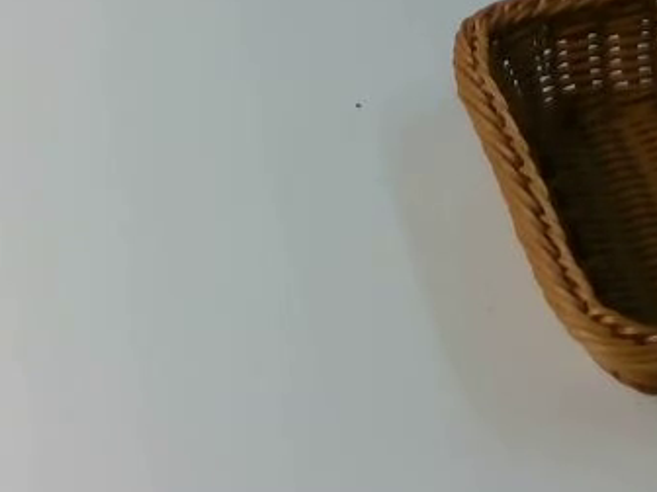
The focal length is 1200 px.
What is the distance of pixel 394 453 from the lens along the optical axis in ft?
1.495

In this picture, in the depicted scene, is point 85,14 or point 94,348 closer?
point 94,348

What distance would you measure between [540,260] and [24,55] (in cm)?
32.3

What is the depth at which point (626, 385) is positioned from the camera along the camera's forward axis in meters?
0.469

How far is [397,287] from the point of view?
0.509m

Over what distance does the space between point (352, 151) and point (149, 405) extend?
0.534 ft

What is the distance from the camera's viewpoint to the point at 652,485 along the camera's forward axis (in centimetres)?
44.2

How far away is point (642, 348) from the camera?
1.360ft

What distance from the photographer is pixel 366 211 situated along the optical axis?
540 millimetres

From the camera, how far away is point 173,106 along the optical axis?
23.46 inches

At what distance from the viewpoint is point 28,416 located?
0.478 m

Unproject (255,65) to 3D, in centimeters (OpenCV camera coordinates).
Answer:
(-3.7, -9.3, 61.2)

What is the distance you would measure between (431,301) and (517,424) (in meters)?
0.068

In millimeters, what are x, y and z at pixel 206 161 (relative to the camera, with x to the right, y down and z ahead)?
(-58, -41, 569)

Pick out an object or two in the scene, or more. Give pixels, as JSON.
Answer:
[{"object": "basket", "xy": [540, 186]}]

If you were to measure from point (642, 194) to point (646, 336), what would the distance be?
11.9 centimetres

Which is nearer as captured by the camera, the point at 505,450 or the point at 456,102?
the point at 505,450
